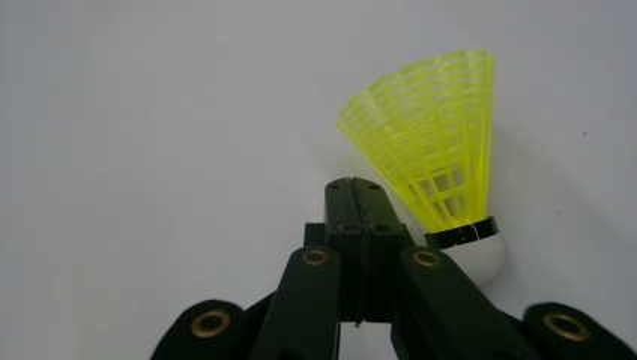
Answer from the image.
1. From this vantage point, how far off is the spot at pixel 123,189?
Estimated at 16.7 centimeters.
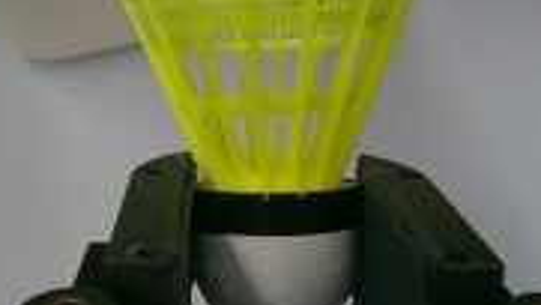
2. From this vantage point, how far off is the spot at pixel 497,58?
Estimated at 35.8 centimeters.
